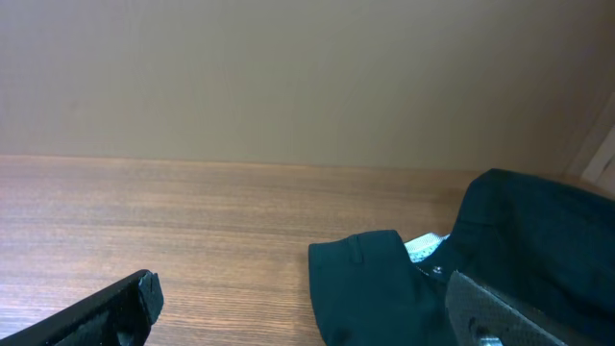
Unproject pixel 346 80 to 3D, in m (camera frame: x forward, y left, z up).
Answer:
(0.548, -0.073, 0.161)

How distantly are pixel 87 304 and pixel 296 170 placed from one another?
21.38 inches

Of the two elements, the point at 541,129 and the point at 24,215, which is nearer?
the point at 24,215

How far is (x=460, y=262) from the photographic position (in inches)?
14.29

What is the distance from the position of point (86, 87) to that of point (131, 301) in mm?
633

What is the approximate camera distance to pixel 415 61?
1.733ft

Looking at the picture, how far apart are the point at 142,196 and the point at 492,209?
19.99 inches

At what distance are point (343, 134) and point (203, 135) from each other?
0.272 metres

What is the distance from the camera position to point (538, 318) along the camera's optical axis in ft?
0.212

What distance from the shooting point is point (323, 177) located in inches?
23.06

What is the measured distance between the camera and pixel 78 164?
60.3cm

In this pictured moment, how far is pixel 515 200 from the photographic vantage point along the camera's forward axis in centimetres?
35.0

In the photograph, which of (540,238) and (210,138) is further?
(210,138)

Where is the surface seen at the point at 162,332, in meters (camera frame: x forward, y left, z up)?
(0.286, 0.131, -0.148)

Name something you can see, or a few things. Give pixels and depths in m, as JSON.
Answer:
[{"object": "black shorts", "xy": [384, 289], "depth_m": 0.288}]

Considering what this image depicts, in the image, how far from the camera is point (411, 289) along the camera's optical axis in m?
0.286

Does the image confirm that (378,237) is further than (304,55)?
No

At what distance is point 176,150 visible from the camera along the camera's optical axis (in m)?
0.626
